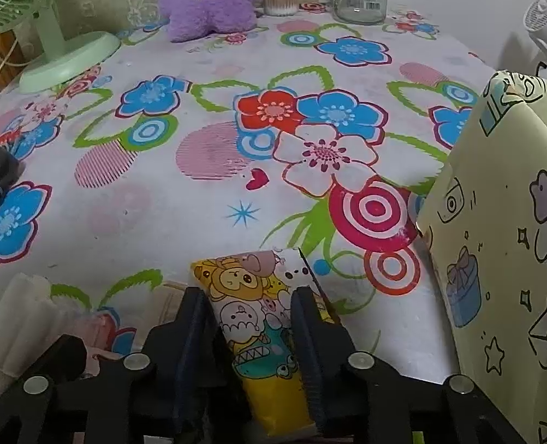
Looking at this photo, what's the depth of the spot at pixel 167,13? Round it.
14 in
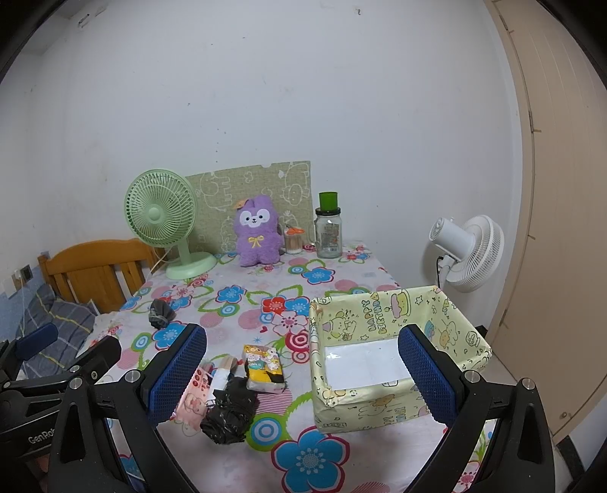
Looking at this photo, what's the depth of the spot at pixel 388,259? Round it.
33 in
